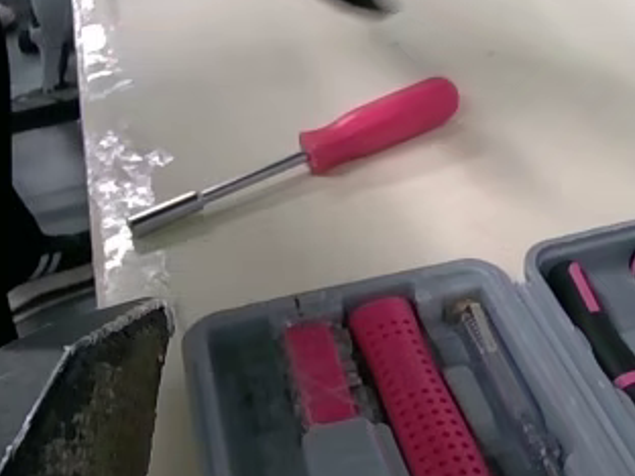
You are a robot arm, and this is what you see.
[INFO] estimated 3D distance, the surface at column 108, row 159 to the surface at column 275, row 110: 9 cm
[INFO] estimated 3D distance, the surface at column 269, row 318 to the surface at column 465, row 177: 13 cm
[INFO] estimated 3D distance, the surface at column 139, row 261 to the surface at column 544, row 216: 17 cm
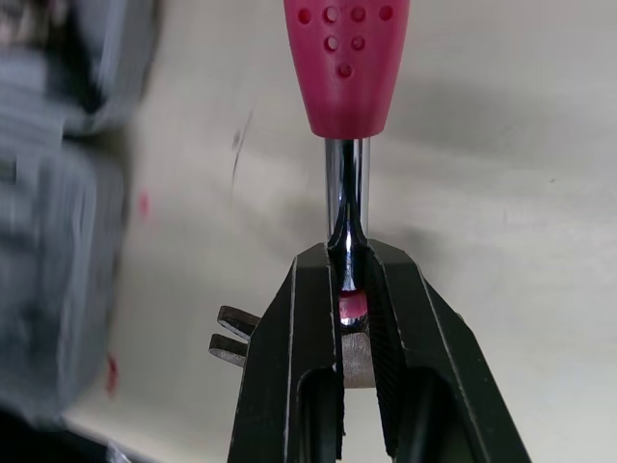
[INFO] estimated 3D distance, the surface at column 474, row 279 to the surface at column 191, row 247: 11 cm
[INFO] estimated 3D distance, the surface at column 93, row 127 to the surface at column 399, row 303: 13 cm
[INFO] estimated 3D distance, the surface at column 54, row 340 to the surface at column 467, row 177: 18 cm
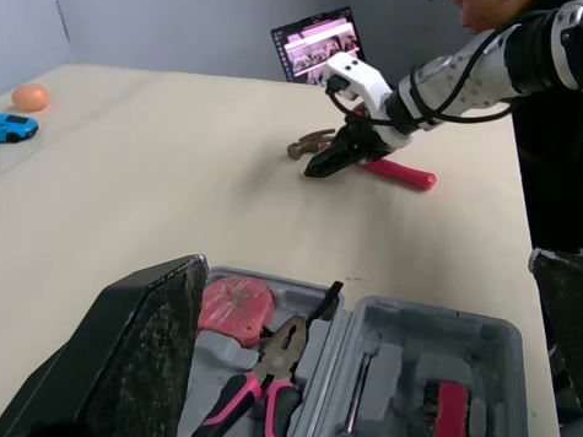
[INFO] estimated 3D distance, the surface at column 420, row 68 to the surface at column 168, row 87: 49 cm
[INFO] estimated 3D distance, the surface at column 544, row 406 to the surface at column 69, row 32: 101 cm
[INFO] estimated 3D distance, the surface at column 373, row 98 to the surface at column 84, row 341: 44 cm
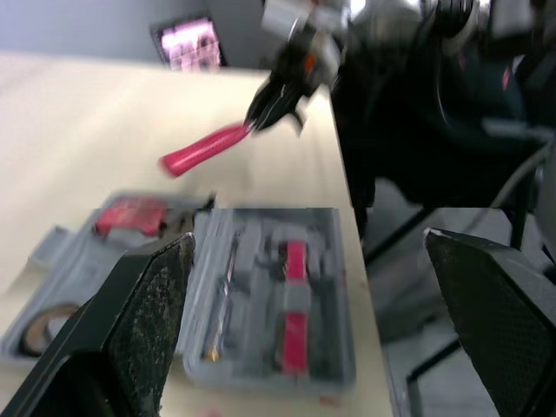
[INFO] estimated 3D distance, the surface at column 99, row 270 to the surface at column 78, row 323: 26 cm
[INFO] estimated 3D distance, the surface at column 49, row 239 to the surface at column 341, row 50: 32 cm
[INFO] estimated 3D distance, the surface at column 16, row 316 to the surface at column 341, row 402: 24 cm
